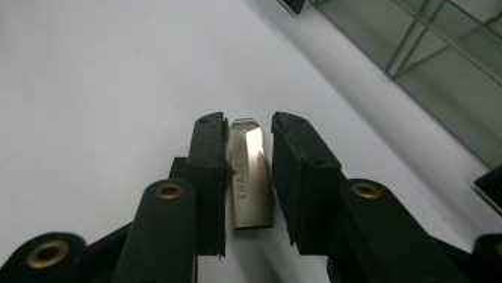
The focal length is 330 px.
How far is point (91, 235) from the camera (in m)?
0.106
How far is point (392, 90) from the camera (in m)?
0.127
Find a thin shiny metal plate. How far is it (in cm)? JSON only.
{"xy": [250, 183], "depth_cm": 9.6}
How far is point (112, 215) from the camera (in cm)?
10.9
